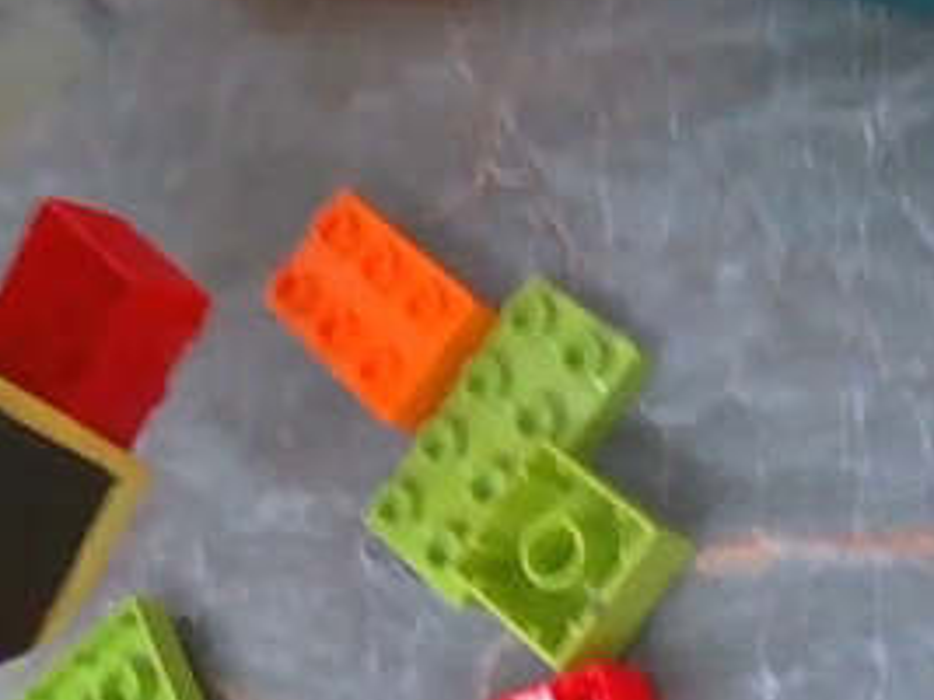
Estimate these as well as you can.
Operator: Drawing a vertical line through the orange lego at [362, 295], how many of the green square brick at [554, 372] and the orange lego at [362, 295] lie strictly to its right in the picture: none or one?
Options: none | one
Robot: one
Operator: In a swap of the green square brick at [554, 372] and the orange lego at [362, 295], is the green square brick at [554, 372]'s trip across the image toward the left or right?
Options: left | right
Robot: left
